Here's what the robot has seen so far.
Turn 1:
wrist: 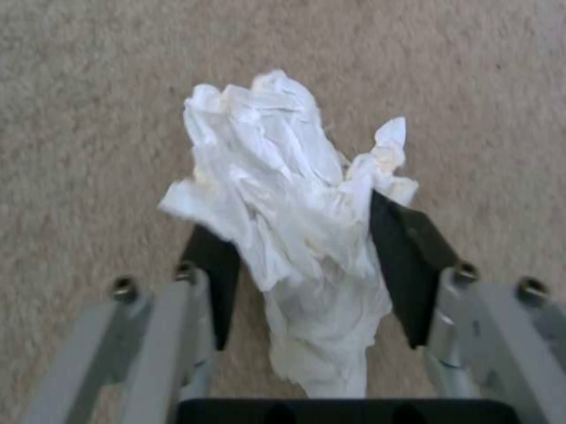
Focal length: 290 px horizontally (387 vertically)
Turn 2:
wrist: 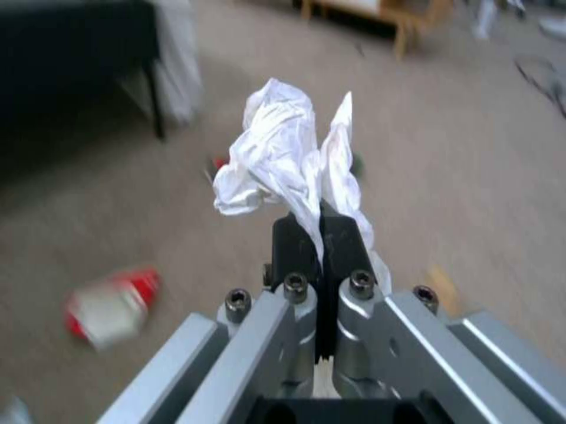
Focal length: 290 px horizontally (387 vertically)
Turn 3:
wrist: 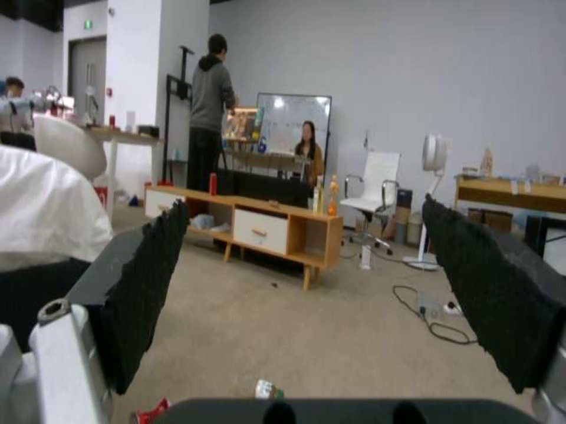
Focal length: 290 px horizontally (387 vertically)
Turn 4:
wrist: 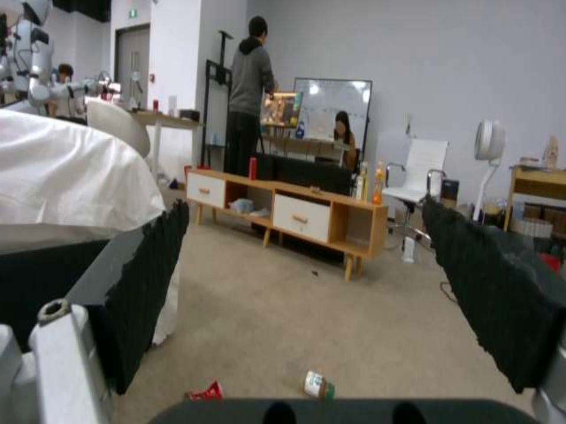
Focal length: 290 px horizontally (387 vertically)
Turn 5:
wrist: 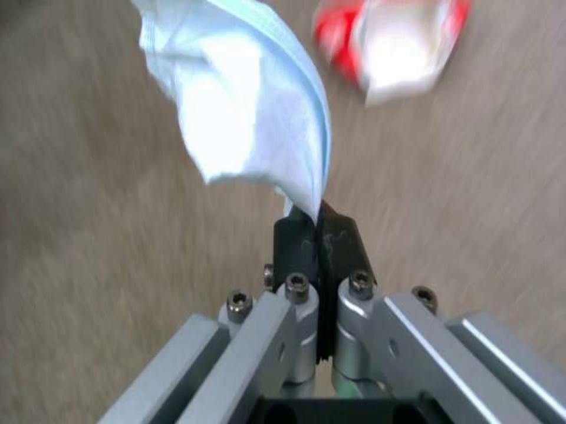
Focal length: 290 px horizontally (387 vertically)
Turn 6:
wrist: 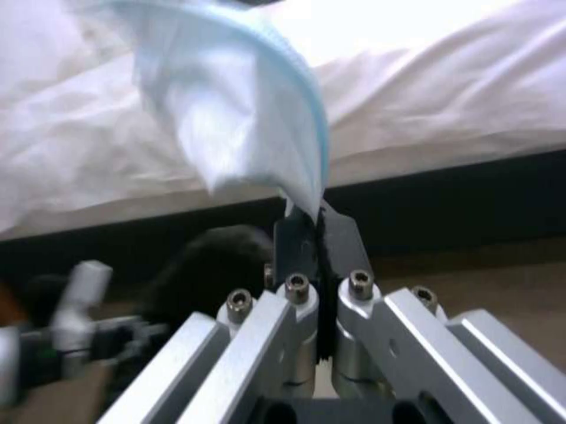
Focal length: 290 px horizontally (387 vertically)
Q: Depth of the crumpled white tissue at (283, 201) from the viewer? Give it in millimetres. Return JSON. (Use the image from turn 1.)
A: {"value_mm": 112}
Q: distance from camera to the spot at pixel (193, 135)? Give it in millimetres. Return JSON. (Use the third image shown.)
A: {"value_mm": 2981}
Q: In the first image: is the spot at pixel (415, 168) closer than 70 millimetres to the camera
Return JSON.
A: {"value": false}
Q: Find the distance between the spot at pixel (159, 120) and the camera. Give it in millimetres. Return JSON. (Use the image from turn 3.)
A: {"value_mm": 3989}
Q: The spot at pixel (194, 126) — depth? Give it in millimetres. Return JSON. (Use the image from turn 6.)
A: {"value_mm": 120}
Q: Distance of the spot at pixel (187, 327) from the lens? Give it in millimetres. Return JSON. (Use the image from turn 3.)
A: {"value_mm": 1396}
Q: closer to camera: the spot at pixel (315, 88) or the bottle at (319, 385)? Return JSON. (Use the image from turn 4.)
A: {"value": "bottle at (319, 385)"}
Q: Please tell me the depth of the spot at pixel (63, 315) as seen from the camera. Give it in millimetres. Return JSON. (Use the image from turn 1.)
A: {"value_mm": 109}
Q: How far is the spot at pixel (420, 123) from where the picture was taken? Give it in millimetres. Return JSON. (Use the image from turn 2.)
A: {"value_mm": 706}
